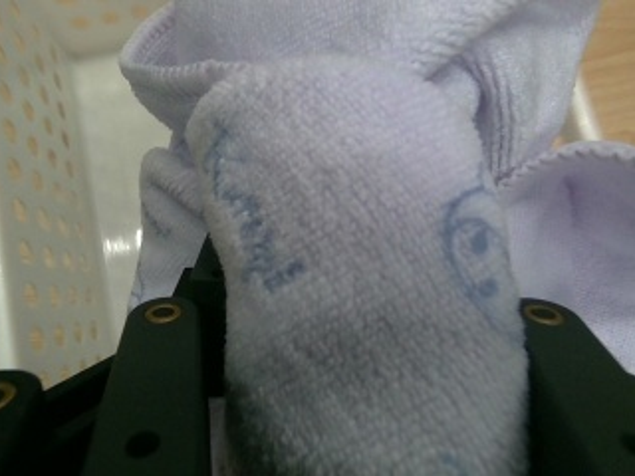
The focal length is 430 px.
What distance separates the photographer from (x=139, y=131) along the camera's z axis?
216mm

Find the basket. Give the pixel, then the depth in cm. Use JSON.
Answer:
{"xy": [18, 199], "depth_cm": 14.3}

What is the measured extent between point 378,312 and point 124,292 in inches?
6.82

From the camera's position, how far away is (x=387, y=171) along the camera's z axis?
68 mm

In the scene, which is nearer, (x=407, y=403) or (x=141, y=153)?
(x=407, y=403)

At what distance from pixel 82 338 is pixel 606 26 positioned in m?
0.327

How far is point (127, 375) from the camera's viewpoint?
0.061m

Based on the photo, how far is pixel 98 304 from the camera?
19.2 centimetres

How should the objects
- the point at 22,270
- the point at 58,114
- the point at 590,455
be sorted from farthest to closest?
the point at 58,114 → the point at 22,270 → the point at 590,455

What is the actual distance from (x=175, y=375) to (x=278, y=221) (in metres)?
0.028

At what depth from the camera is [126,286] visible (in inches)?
8.00

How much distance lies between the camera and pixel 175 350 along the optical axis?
0.219 feet

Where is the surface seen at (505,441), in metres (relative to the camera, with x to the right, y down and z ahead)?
(0.026, 0.029, 0.063)

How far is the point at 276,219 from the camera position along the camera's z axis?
2.69 inches

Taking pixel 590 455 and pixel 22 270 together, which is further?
pixel 22 270

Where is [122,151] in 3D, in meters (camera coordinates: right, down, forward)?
(-0.100, -0.044, 0.213)

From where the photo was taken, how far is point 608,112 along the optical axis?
0.839 ft
